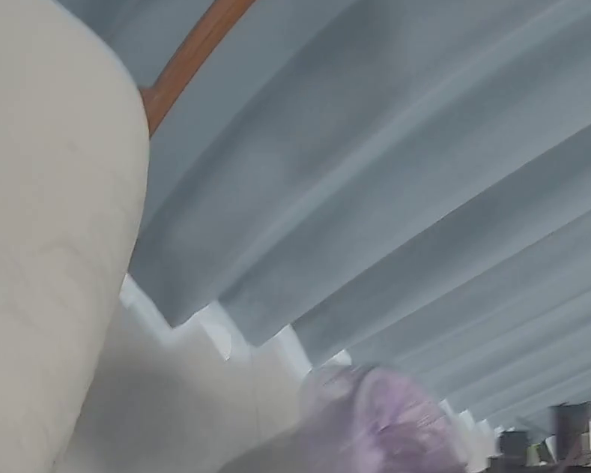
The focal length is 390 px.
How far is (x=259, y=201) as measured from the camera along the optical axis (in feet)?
1.85

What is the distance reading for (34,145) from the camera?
0.18 meters

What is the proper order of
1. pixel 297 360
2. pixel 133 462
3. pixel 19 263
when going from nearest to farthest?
pixel 19 263 → pixel 133 462 → pixel 297 360

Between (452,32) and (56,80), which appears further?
(452,32)

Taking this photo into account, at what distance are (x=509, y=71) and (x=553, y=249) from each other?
45.3cm

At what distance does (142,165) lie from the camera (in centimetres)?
25.6

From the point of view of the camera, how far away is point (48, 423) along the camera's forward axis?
115 millimetres

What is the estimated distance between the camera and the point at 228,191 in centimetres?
58.4

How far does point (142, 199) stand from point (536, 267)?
33.15 inches

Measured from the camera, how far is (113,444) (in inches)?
19.80

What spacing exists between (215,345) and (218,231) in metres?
0.29

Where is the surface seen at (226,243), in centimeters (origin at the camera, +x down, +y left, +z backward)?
(0.8, 10.4, -59.9)

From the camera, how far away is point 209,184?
1.953 feet

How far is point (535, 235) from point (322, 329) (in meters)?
0.51

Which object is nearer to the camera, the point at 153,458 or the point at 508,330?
the point at 153,458

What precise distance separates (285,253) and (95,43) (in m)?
0.49

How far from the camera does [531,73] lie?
0.50 metres

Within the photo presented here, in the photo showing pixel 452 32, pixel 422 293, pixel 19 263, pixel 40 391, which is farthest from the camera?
pixel 422 293

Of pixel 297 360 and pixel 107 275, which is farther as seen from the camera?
pixel 297 360

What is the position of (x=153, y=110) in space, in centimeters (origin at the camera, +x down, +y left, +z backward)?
(-13.0, 14.3, -39.6)

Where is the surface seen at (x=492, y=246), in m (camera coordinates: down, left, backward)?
(0.004, -0.368, -0.681)

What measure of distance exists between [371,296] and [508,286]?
33.6 centimetres

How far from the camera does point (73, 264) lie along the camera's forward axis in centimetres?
15.7
